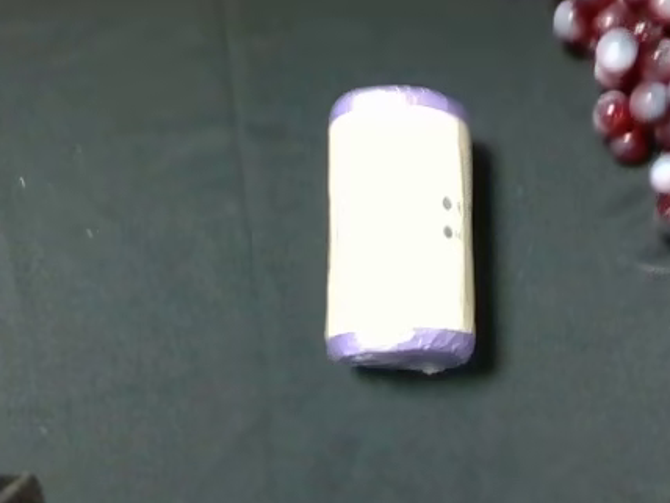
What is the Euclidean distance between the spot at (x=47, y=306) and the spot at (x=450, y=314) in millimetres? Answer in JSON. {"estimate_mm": 194}
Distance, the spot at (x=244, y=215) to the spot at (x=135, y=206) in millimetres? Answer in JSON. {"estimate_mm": 53}
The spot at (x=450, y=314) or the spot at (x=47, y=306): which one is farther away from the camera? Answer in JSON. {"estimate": "spot at (x=47, y=306)"}
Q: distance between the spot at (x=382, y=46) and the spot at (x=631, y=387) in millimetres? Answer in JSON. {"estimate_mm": 205}
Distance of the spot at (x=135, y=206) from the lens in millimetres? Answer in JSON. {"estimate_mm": 468}
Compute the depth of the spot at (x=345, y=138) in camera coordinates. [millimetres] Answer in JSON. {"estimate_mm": 413}
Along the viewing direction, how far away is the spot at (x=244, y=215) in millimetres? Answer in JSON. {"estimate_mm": 464}
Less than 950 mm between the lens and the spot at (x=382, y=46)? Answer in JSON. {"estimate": true}
